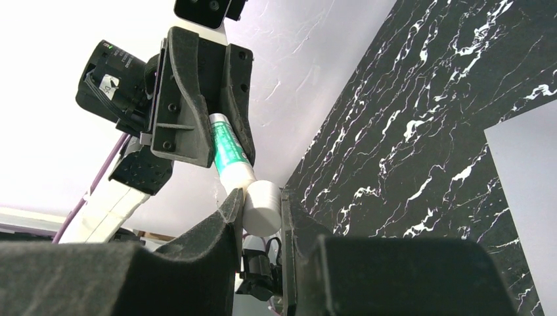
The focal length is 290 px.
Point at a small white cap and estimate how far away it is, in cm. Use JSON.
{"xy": [261, 207], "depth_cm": 13.3}
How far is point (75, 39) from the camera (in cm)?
55.9
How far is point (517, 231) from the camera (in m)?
0.31
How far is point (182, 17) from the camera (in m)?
0.24
